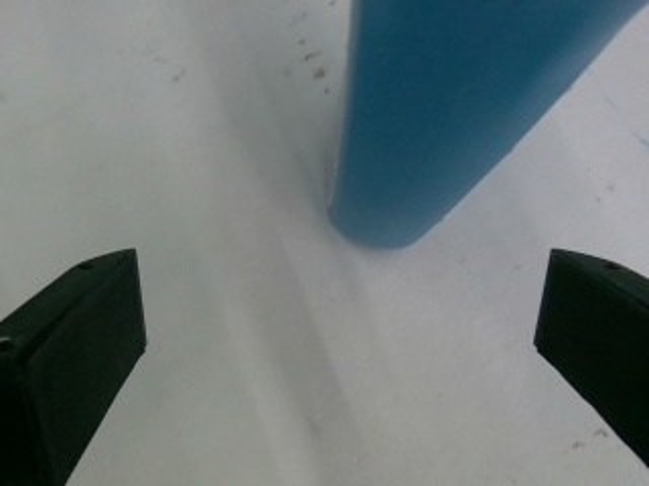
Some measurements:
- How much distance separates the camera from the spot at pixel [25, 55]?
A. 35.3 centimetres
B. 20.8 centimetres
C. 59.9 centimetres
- B. 20.8 centimetres
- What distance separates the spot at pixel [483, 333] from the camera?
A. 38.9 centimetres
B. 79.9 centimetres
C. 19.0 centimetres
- C. 19.0 centimetres
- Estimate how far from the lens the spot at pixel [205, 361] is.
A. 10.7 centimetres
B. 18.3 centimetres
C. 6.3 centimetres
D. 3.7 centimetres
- B. 18.3 centimetres
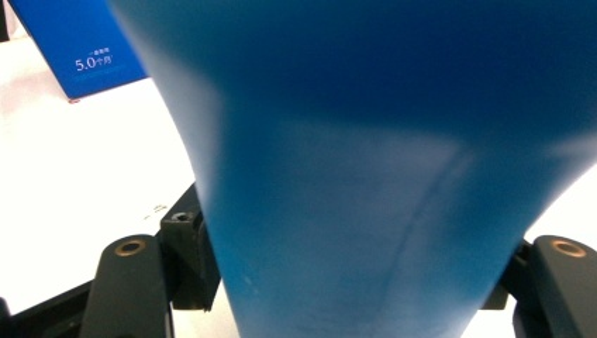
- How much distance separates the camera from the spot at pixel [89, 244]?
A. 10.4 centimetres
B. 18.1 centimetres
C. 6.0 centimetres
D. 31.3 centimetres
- B. 18.1 centimetres
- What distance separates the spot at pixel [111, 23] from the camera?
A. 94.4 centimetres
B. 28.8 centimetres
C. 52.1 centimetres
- B. 28.8 centimetres
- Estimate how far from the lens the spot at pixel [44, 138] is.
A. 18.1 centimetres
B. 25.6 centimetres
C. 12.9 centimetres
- B. 25.6 centimetres
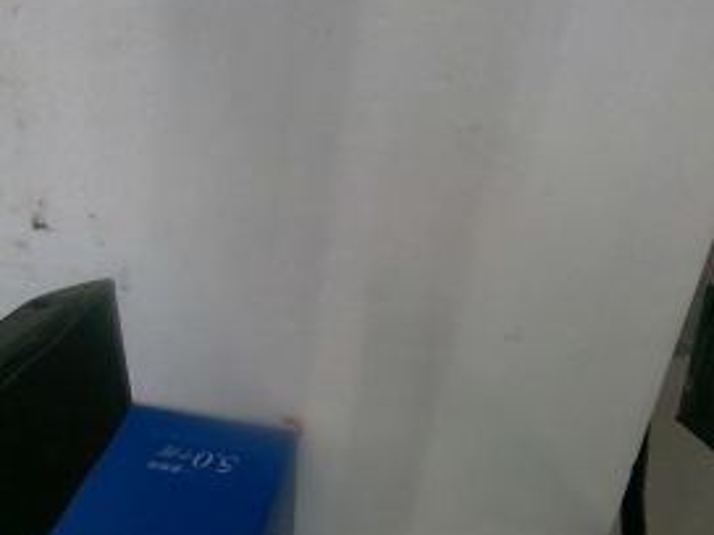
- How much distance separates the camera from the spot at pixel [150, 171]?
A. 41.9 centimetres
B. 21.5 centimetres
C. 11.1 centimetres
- B. 21.5 centimetres
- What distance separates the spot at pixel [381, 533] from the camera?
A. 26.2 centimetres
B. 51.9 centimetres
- A. 26.2 centimetres
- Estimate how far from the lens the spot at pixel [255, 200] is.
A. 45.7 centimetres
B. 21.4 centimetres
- B. 21.4 centimetres
